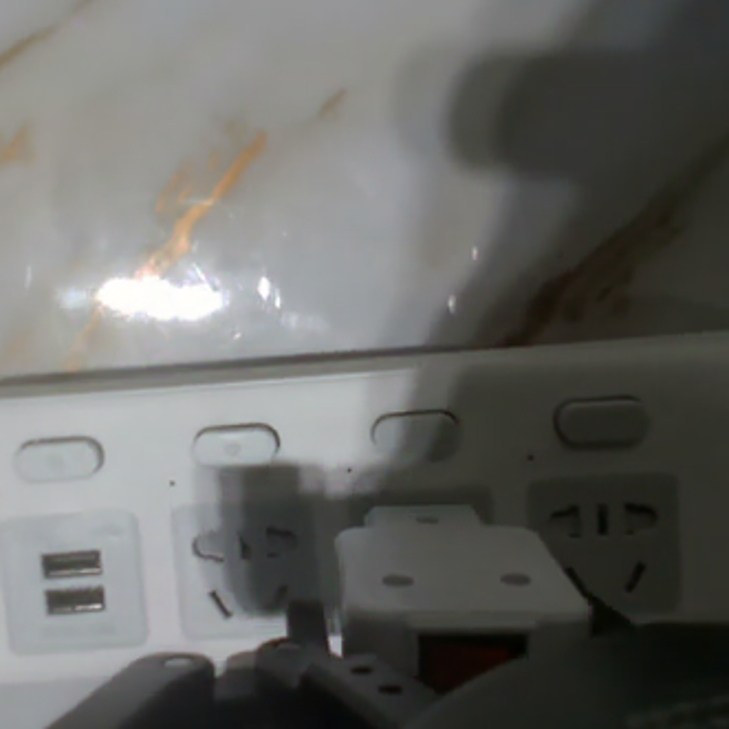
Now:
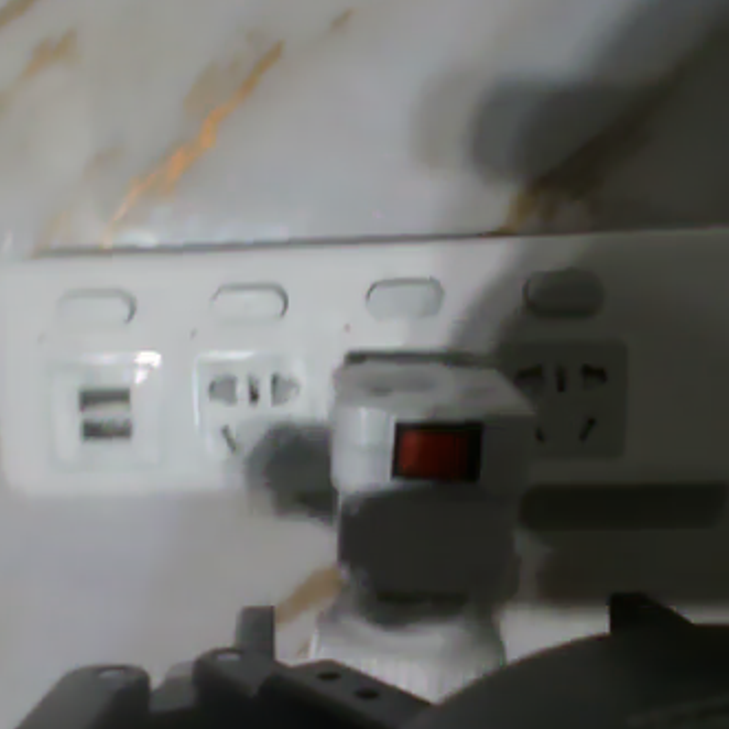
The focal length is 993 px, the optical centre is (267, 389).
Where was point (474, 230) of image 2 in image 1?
[492, 336]
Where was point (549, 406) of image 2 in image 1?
[589, 551]
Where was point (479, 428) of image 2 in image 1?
[522, 638]
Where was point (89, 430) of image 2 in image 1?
[54, 601]
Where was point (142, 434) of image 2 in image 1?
[115, 604]
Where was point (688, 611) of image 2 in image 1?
out of view
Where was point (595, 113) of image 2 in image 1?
[624, 202]
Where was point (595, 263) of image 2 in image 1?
[637, 384]
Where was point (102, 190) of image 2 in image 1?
[63, 309]
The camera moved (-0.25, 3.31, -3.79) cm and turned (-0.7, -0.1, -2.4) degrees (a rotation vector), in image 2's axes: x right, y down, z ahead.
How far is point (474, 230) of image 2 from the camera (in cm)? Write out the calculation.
Same point in image 1: (492, 336)
Lens distortion: small
With the camera's turn undone = (492, 336) rotated by (0.7, 0.1, 2.4) degrees = (496, 333)
Disparity in y = 333 - 230 = 103 px
Pixels from centre = 333 - 389 = -56 px
Depth = (focal length * move down - pixels from centre * move ahead) / disparity = (993 * 3.31 - (-56) * (-3.79)) / 103 = (3286.83 - 212.24) / 103 = 3074.59 / 103 = 29.9 cm
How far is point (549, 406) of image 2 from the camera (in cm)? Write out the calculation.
Same point in image 1: (589, 551)
Lens distortion: small
With the camera's turn undone = (589, 551) rotated by (0.7, 0.1, 2.4) degrees = (583, 552)
Disparity in y = 552 - 406 = 146 px
Pixels from centre = 552 - 389 = 163 px
Depth = (focal length * move down - pixels from centre * move ahead) / disparity = (993 * 3.31 - 163 * (-3.79)) / 146 = (3286.83 - (-617.77)) / 146 = 3904.6 / 146 = 26.7 cm
